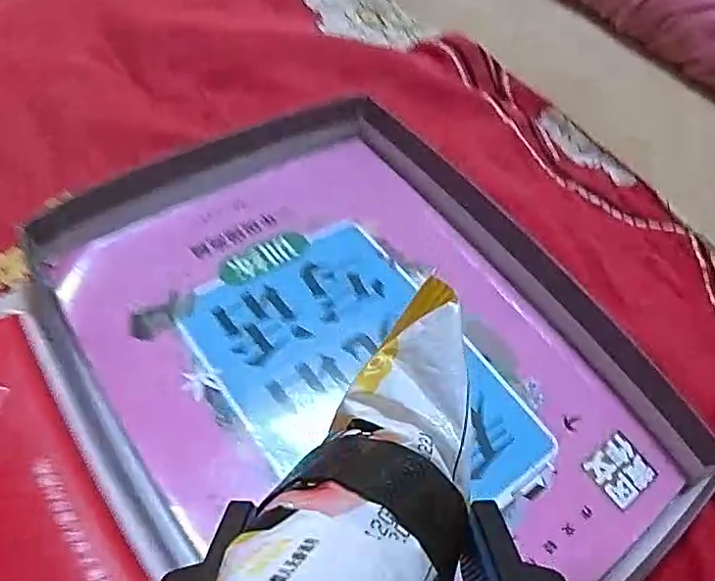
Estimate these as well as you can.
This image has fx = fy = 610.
In camera coordinates, point 563,542 has a depth of 24cm.
The extra depth of point 448,94 over point 177,435 is 17cm.
Along the camera's viewing axis, point 536,253 is 31cm out.
Point 443,76 appears at a camera distance of 43cm.
The estimated depth of point 576,417 from the camera is 28cm.
The depth of point 30,197 is 33cm.
